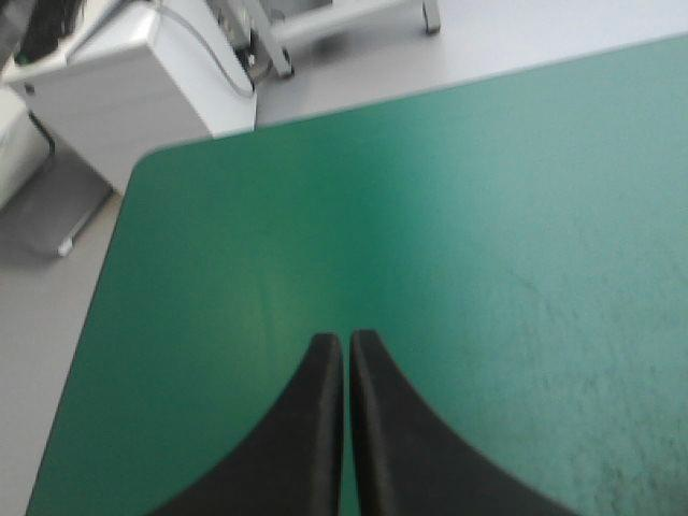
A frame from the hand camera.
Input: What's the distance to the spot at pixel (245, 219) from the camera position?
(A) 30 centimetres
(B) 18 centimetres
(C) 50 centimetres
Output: C
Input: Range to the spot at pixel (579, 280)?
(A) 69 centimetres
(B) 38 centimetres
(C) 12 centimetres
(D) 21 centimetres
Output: B
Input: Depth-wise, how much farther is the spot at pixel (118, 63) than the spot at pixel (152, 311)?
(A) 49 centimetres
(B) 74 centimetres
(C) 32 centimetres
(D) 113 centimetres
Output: B
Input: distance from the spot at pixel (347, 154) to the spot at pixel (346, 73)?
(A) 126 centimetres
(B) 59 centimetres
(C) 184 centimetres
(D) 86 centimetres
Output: A
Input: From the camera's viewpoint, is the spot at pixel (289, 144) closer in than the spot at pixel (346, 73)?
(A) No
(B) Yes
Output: B
